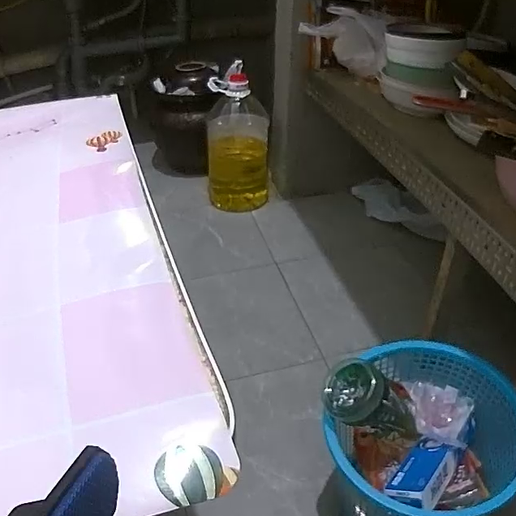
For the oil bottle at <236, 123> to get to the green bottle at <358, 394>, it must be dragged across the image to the right.
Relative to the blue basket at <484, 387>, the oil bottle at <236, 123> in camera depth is farther.
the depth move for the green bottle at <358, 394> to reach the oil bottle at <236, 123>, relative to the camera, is farther
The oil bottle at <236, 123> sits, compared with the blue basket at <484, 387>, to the left in the photo.
